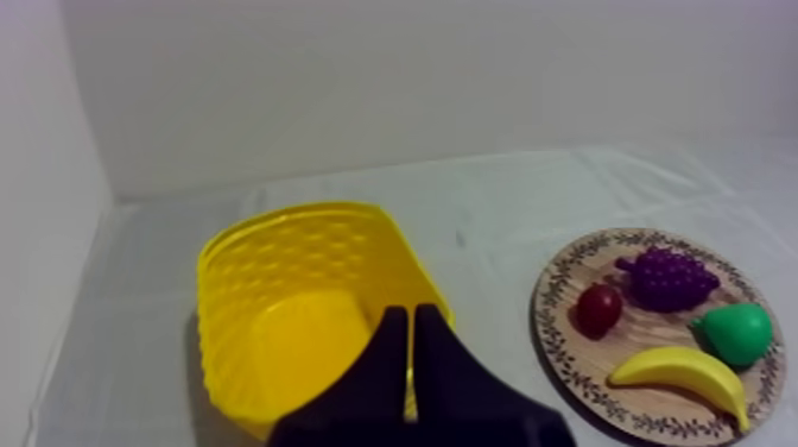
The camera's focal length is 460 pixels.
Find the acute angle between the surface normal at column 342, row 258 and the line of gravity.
78°.

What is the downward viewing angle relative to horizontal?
38°.

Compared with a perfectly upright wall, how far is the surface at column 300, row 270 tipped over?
9°.

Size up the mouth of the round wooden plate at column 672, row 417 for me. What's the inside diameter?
29.6 centimeters.

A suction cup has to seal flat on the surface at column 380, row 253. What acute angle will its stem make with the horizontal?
14°.

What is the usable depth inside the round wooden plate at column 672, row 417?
1.3 centimeters.

